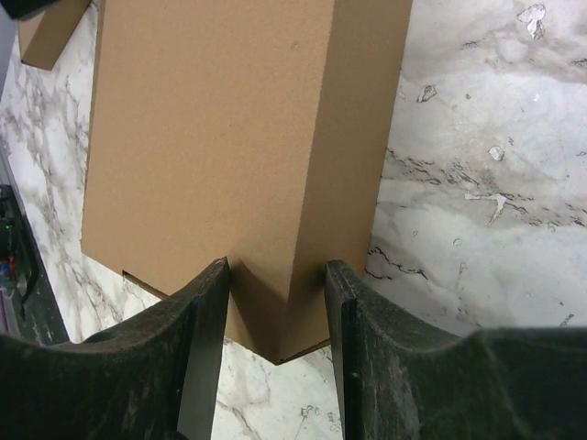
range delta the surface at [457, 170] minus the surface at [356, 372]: 2.5 inches
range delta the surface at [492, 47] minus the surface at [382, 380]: 3.2 inches
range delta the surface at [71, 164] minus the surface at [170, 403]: 13.5 inches
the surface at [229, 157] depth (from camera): 6.0 inches
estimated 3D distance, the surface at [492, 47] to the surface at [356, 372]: 5.5 inches
